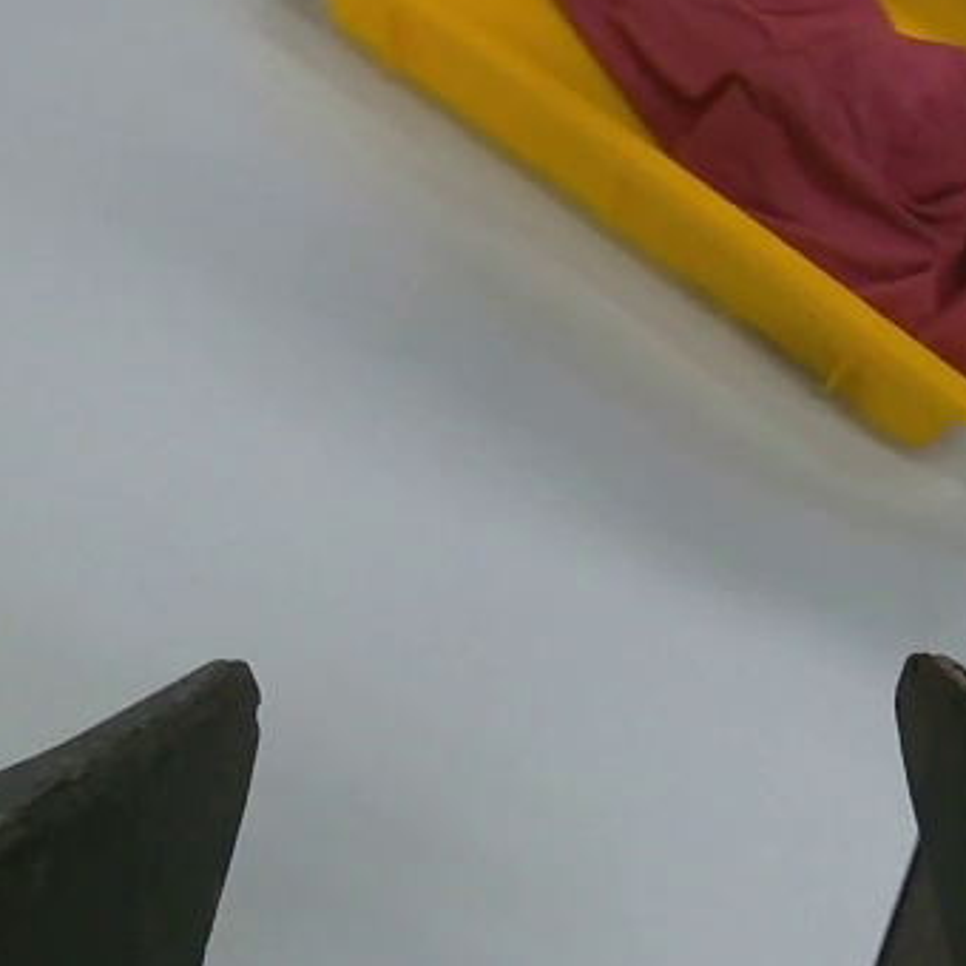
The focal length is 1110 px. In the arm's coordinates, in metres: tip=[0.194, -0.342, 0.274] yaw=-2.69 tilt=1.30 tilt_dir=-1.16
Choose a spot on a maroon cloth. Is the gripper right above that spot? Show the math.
Maroon cloth: pixel (939, 174)
Where the gripper would land: (481, 907)
Gap right in the picture: about 0.191 m
Gap up in the picture: about 0.307 m
Picture right, in the arm's axes = (cos(yaw), sin(yaw)) = (cos(-2.69), sin(-2.69)) = (-0.900, -0.436)
Picture up, in the arm's axes = (-sin(yaw), cos(yaw)) = (0.436, -0.900)
Move = gap right * picture right + gap up * picture up = 0.191 * (-0.900, -0.436) + 0.307 * (0.436, -0.900) = (-0.038, -0.360) m
Goal = tip + move = (0.194, -0.342) + (-0.038, -0.360) = (0.156, -0.702) m
Distance to move = sqrt((-0.038)^2 + (-0.360)^2) = 0.362 m
Lined up (within 0.02 m)? 0.362 >= 0.02, so no
